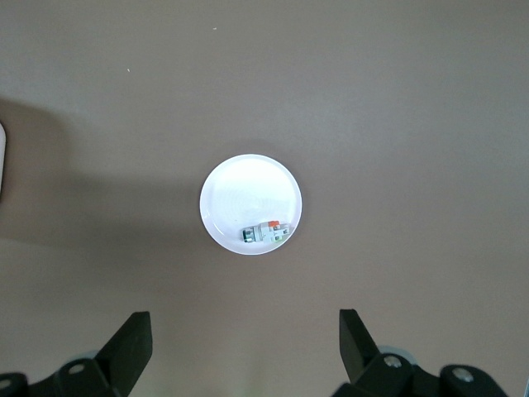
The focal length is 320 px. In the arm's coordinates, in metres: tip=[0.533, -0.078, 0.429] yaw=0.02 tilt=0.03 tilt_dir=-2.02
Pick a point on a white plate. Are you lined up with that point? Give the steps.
White plate: at (250, 190)
Where the gripper would land: (261, 199)
Error right in the image ≈ -0.019 m
Error up in the image ≈ 0.016 m
Image right, in the arm's axes = (cos(yaw), sin(yaw)) = (cos(0.02), sin(0.02)) = (1.000, 0.020)
Image up, in the arm's axes = (-sin(yaw), cos(yaw)) = (-0.020, 1.000)
Move = error right * image right + error up * image up = -0.019 * (1.000, 0.020) + 0.016 * (-0.020, 1.000) = (-0.019, 0.016) m
Goal = tip + move = (0.533, -0.078) + (-0.019, 0.016) = (0.514, -0.062) m
Length of the move = sqrt((-0.019)^2 + 0.016^2) = 0.025 m
Lined up (within 0.02 m)? 0.025 >= 0.02, so no
